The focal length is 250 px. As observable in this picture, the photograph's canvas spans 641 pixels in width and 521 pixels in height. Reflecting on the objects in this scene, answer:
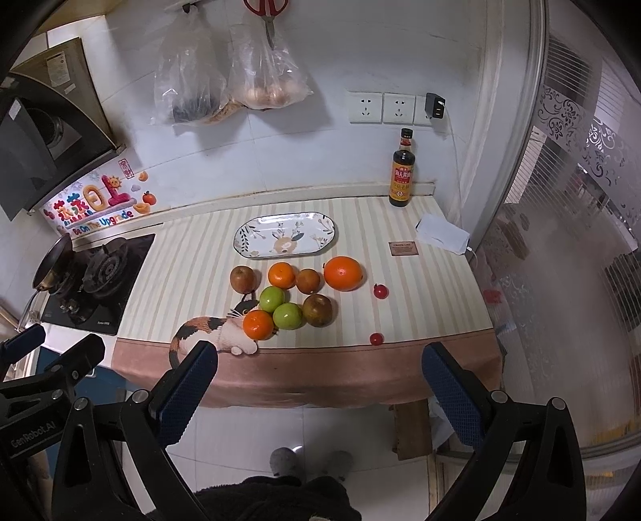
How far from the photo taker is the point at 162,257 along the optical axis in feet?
2.236

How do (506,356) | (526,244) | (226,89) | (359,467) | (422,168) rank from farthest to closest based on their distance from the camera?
(359,467)
(422,168)
(506,356)
(526,244)
(226,89)

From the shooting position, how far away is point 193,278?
61.9 centimetres

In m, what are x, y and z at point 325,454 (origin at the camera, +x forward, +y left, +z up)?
(0.938, -0.031, -0.850)

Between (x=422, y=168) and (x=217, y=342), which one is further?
(x=422, y=168)

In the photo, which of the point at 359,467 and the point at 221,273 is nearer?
the point at 221,273

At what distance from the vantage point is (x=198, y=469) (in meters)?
0.877

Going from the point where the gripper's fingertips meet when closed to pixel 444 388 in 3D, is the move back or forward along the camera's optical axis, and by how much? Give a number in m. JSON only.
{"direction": "back", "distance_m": 0.044}

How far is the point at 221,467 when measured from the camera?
896mm

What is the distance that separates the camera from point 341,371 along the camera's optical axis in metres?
0.452

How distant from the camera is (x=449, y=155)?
62.8 centimetres

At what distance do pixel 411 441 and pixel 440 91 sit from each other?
1264 mm

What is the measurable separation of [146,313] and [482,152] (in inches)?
38.88

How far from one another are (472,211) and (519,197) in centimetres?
17.2

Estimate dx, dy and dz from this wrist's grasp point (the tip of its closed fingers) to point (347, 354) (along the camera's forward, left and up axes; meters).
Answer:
(0.342, -0.056, -0.125)

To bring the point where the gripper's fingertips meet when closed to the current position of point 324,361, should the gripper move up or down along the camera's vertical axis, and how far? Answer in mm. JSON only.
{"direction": "down", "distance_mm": 137}

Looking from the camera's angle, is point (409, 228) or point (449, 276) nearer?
point (449, 276)

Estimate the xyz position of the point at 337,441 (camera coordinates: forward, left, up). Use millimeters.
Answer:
(977, -90, -792)

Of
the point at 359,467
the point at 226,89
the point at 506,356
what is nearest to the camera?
the point at 226,89

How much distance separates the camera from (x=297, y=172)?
2.280 ft

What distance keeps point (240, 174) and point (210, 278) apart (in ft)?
1.069

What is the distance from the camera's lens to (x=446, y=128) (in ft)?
1.817

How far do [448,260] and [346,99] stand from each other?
1.597 feet

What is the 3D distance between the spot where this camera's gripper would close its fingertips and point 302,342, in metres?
0.382

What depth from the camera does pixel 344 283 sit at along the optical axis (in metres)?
0.525

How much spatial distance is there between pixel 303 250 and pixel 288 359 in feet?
0.914

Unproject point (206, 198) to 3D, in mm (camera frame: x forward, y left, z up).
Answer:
(751, 377, 249)
